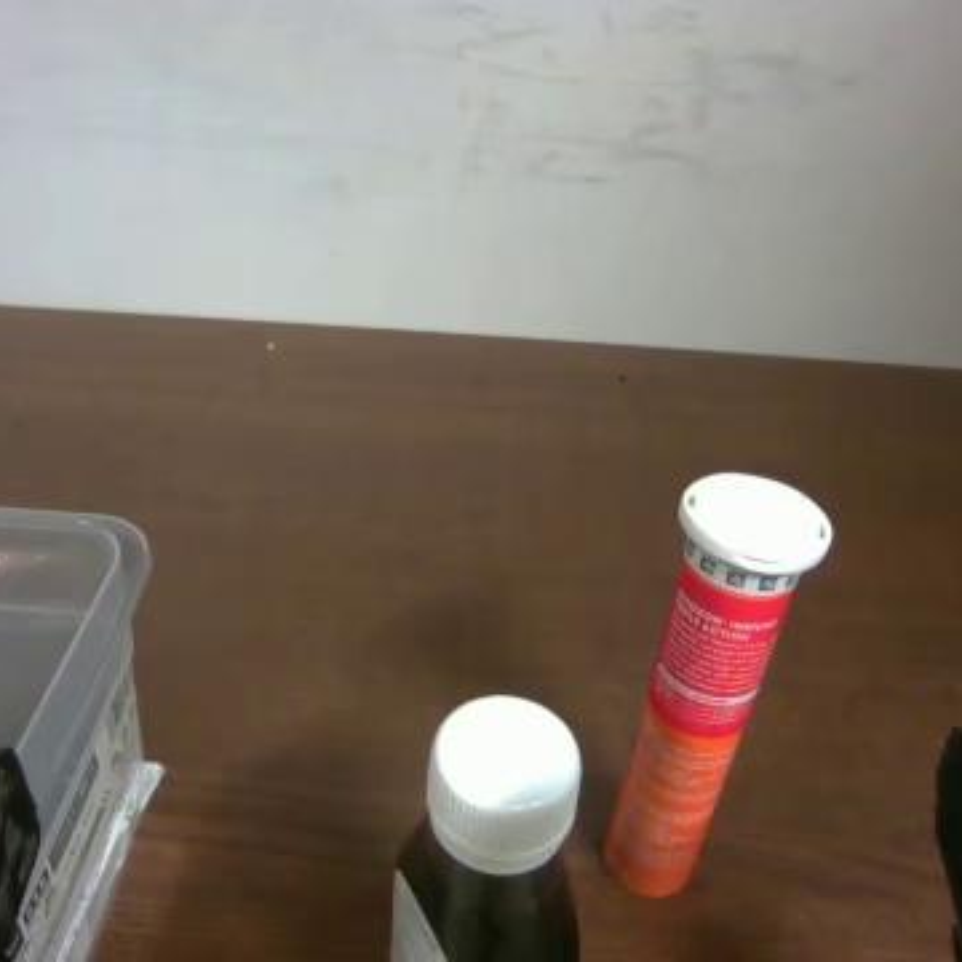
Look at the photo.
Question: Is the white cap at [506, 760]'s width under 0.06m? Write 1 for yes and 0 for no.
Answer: 1

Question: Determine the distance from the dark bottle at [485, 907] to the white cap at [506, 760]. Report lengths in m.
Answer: approximately 0.030m

